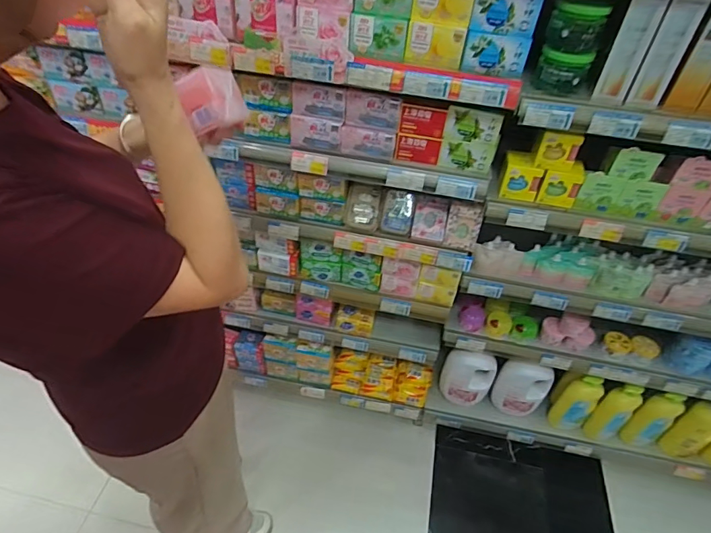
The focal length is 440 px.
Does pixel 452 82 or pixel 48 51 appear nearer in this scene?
pixel 452 82

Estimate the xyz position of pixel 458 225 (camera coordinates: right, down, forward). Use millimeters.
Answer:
(229, -92, 981)

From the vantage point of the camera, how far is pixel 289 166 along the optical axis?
973mm

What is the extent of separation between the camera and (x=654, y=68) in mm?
697

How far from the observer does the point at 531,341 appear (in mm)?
1207

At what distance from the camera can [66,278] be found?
398 mm

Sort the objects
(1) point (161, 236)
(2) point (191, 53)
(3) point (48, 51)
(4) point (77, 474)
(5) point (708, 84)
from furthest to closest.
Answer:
(4) point (77, 474), (3) point (48, 51), (2) point (191, 53), (5) point (708, 84), (1) point (161, 236)

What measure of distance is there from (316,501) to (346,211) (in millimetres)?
996

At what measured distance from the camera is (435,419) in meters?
1.424

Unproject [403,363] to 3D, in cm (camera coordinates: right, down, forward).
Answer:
(15.7, 31.6, 144.8)

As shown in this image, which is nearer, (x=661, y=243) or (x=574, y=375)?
(x=661, y=243)

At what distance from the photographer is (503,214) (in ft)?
3.028

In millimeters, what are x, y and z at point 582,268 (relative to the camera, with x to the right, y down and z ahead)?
(516, 4, 1005)

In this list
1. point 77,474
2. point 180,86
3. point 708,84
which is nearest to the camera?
point 180,86

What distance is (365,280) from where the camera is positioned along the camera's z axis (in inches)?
45.51

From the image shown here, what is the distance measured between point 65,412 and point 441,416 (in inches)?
42.59

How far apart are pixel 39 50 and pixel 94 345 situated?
78.4 centimetres

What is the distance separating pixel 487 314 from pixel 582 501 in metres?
0.764

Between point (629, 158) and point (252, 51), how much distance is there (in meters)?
0.710

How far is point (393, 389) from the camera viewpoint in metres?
1.409

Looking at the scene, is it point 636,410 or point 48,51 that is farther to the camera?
point 636,410

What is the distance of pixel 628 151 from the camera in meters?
0.796

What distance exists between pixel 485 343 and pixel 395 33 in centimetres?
80.8
